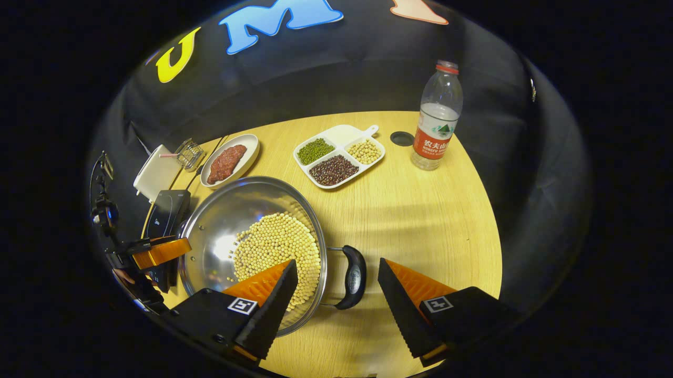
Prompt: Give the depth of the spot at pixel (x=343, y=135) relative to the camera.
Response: 368 mm

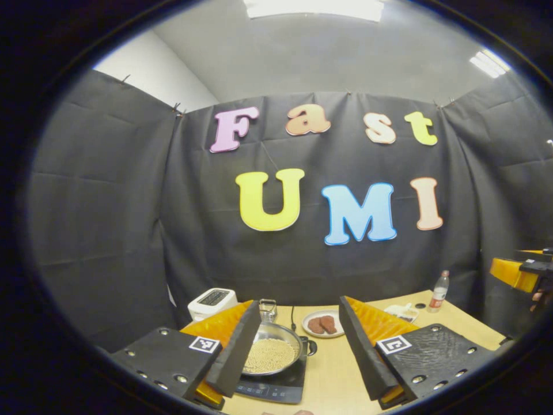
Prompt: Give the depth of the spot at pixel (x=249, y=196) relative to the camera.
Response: 765 mm

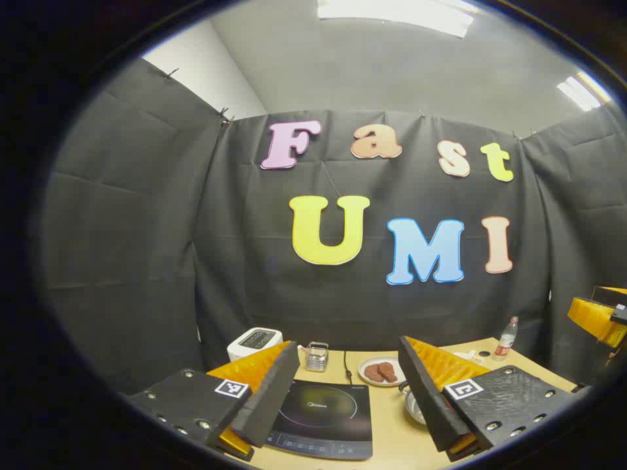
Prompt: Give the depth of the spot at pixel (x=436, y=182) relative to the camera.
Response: 883 mm

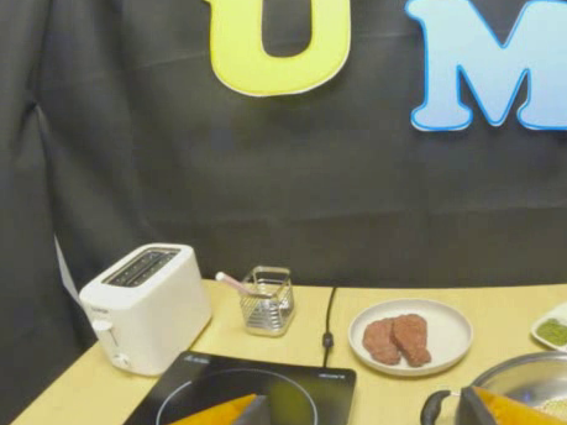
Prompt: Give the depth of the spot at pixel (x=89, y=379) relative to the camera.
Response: 618 mm

